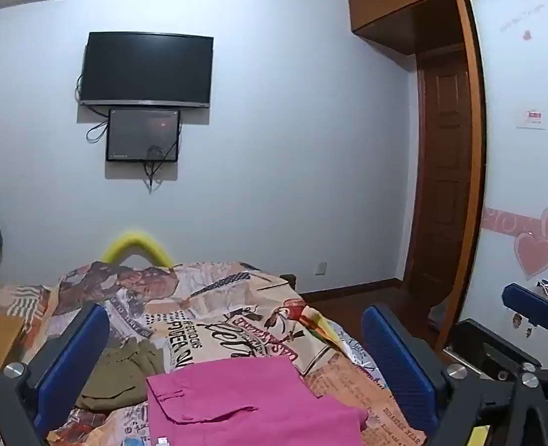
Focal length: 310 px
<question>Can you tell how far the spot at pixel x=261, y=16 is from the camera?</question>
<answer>5ft</answer>
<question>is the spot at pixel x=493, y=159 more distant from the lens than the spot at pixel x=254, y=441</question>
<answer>Yes</answer>
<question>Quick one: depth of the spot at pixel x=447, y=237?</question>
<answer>7ft</answer>
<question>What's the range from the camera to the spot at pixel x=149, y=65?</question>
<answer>5ft</answer>
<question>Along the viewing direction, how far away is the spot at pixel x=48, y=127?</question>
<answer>4ft</answer>
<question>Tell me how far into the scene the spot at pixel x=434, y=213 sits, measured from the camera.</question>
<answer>7ft</answer>
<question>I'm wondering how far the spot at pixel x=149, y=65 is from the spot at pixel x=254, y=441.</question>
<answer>6ft</answer>
